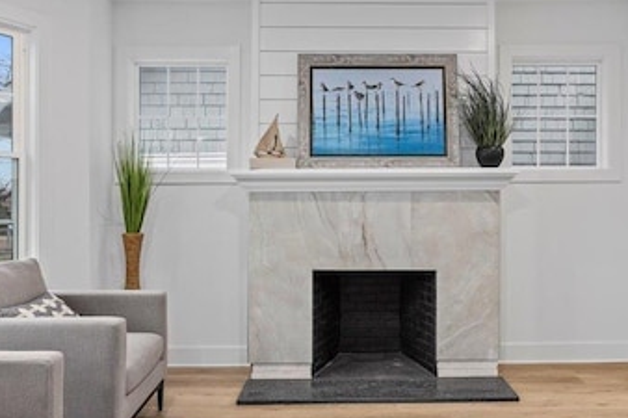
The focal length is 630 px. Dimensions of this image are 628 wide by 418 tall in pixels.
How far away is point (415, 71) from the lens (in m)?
4.42

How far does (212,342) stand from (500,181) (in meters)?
2.39

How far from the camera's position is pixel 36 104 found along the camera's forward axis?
411 cm

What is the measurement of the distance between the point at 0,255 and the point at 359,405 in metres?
2.39

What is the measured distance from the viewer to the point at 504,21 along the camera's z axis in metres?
4.63

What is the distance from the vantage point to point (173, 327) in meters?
4.74

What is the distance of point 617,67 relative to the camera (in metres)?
4.56

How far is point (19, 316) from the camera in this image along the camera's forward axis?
3019 millimetres

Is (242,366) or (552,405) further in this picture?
(242,366)

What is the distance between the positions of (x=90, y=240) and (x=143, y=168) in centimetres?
62

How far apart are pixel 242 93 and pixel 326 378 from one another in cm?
214

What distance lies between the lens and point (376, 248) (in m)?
4.24

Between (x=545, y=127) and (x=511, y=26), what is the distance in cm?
80

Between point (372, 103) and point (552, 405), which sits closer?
point (552, 405)

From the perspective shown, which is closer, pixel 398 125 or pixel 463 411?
pixel 463 411

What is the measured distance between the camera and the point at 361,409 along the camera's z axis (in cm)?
367

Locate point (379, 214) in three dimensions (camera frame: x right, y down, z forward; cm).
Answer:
(45, 4, 424)

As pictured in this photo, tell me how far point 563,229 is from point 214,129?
8.97ft

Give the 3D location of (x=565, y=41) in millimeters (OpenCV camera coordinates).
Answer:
(1892, -1253, 4587)

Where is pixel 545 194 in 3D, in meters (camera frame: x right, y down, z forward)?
(1.74, -0.11, 4.59)

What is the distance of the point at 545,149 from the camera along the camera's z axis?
469cm
